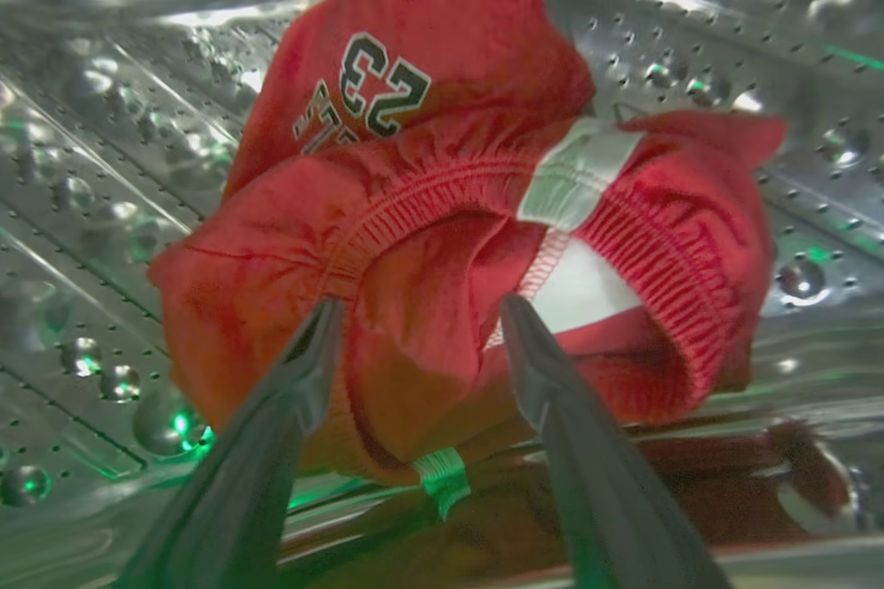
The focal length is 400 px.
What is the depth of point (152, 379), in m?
0.17
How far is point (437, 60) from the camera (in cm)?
17.2
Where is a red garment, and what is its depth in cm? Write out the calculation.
Position in the image: (508, 197)
Endpoints: (211, 218), (768, 271)
Apparent size = sqrt((768 - 211)^2 + (271 - 218)^2) = 560 px
True size ≈ 18.7 cm
Distance from the camera = focal length * true size / apparent size = 400 * 18.7 / 560 = 13.4 cm
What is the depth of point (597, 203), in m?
0.12
